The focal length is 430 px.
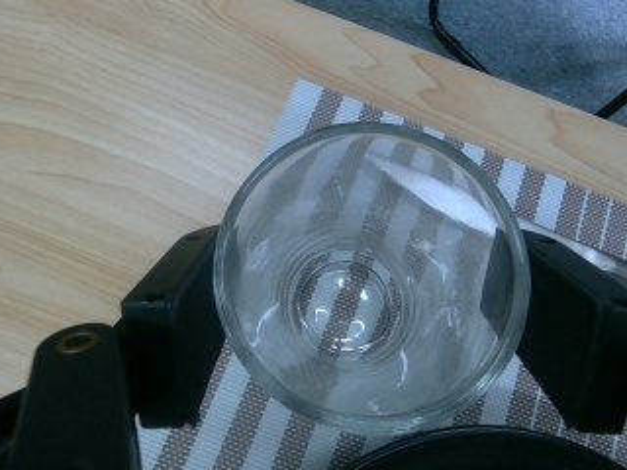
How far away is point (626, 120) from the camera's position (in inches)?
38.08

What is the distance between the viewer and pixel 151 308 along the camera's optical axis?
0.07 meters

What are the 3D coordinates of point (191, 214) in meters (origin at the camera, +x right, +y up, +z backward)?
(-0.058, 0.010, -0.205)

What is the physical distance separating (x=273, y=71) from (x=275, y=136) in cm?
3.8

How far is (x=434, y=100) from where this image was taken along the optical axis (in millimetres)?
227

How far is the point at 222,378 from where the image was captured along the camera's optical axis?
18.7 centimetres

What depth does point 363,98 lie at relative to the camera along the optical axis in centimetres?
22.5

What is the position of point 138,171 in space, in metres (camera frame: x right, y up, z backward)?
(-0.086, 0.031, -0.209)

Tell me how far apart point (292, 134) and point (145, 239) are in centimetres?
8.9

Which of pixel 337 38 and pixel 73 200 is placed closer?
pixel 73 200

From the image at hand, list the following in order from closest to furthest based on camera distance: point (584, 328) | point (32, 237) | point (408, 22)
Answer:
point (584, 328) → point (32, 237) → point (408, 22)

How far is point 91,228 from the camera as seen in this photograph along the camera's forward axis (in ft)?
0.66

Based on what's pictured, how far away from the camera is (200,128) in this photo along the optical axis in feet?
0.71

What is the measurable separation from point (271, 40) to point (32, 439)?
0.732 feet

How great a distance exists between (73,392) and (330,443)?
0.487 ft

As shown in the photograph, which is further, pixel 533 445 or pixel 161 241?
pixel 161 241

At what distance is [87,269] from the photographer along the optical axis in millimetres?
196

